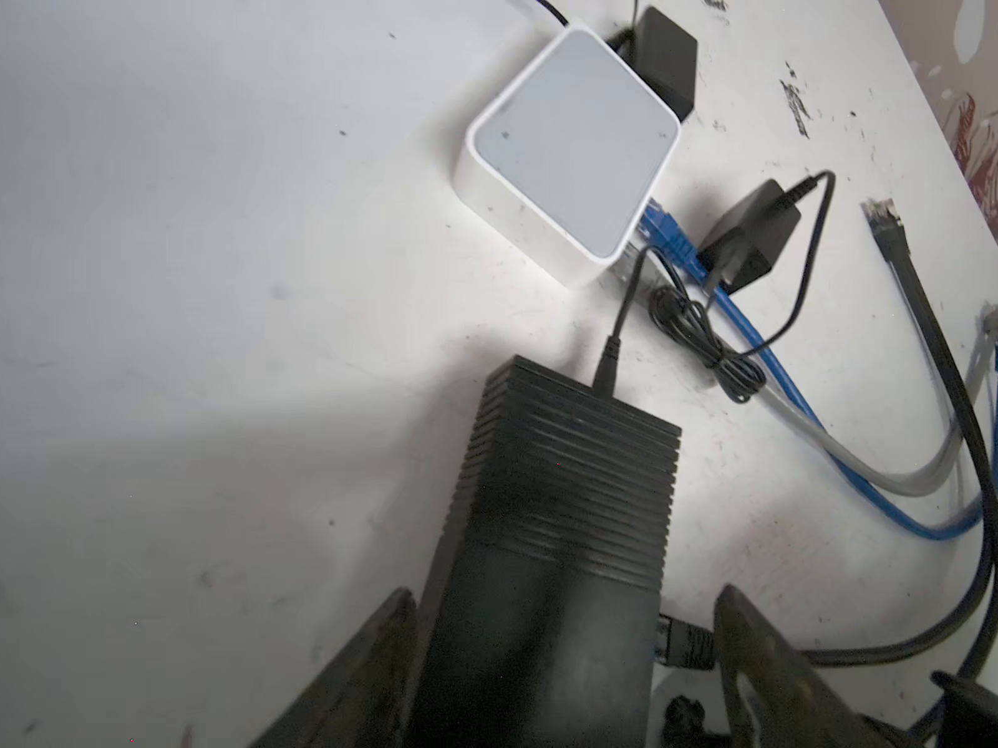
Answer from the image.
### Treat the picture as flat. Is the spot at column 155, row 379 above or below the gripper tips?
In the picture, the spot at column 155, row 379 is above the gripper tips.

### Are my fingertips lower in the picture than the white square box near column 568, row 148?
Yes.

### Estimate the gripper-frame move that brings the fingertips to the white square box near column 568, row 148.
5 millimetres to the right, 85 millimetres up and 123 millimetres forward, relative to the hand.

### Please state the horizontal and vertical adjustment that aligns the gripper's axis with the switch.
The move is 3 millimetres to the right and 6 millimetres up.

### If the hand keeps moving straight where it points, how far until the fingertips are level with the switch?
About 38 millimetres, forward only.

